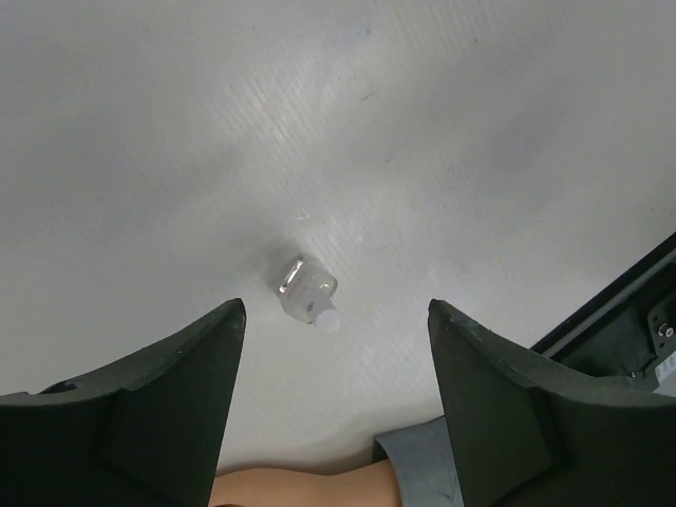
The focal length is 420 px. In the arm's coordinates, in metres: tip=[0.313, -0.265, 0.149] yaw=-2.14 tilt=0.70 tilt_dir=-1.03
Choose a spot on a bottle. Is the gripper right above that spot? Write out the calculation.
Bottle: pixel (308, 287)
Spot straight below the gripper: (267, 235)
Gap right in the picture ≈ 0.017 m
Gap up in the picture ≈ -0.027 m
Picture right, in the arm's axes = (cos(yaw), sin(yaw)) = (cos(-2.14), sin(-2.14)) = (-0.539, -0.842)
Picture up, in the arm's axes = (-sin(yaw), cos(yaw)) = (0.842, -0.539)
Move = gap right × picture right + gap up × picture up = 0.017 × (-0.539, -0.842) + (-0.027) × (0.842, -0.539) = (-0.032, 0.000) m
Goal = tip + move = (0.313, -0.265) + (-0.032, 0.000) = (0.281, -0.265) m
Length of the move = √((-0.032)² + 0.000²) = 0.032 m
Lined up (within 0.02 m)? 0.032 ≥ 0.02, so no
